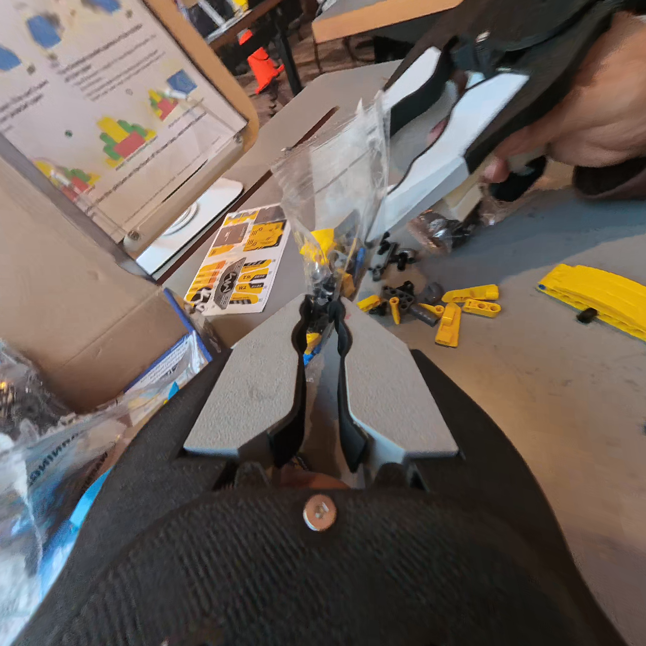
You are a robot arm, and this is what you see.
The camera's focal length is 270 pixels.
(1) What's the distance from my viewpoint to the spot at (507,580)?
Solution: approx. 4cm
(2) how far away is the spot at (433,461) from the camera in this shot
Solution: approx. 6cm
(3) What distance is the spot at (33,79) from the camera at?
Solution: approx. 28cm
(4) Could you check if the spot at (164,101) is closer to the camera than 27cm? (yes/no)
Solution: no
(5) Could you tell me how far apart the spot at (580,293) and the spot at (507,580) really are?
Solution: approx. 20cm
